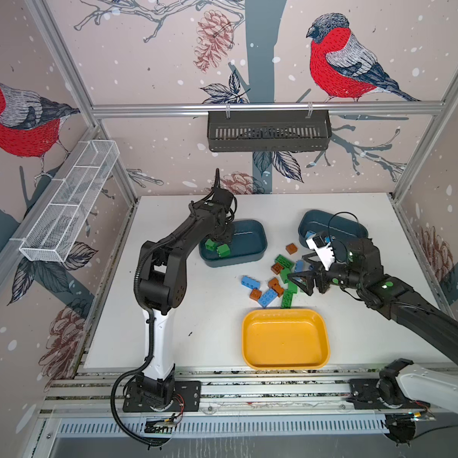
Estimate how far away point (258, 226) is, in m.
1.070
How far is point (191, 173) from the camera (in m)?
1.208
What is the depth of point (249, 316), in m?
0.835
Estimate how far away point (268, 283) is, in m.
0.953
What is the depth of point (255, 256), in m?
1.004
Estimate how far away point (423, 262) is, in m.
1.084
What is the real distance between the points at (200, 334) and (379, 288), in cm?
54.3
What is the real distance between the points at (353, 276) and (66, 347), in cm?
86.0
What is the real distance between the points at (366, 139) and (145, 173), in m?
0.927
